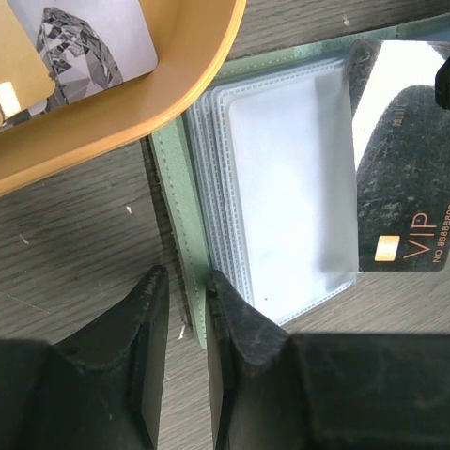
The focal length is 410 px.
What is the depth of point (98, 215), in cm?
13.4
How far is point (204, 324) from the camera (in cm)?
16.0
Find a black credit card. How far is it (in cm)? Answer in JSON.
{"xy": [419, 141], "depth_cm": 14.5}
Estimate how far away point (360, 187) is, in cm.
15.1
